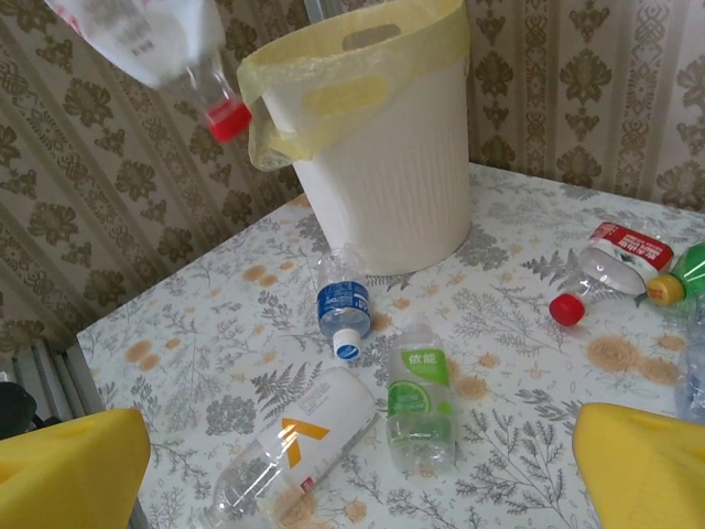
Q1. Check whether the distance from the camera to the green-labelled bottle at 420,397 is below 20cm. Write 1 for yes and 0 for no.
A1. 0

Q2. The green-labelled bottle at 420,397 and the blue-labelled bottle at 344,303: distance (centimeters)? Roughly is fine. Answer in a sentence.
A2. The vector from the green-labelled bottle at 420,397 to the blue-labelled bottle at 344,303 has a length of 15cm.

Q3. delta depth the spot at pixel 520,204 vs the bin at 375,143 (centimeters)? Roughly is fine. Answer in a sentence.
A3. The difference in camera distance, the spot at pixel 520,204 minus the bin at 375,143, is 19cm.

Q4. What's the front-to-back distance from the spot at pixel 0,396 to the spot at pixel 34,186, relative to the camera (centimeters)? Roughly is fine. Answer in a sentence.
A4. The depth offset of the spot at pixel 34,186 relative to the spot at pixel 0,396 is 23cm.

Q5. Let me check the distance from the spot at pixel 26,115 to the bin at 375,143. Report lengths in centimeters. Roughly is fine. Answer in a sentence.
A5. The straight-line distance between the spot at pixel 26,115 and the bin at 375,143 is 52cm.

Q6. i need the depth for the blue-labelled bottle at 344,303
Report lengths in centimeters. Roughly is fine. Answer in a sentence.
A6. The depth of the blue-labelled bottle at 344,303 is 49cm.

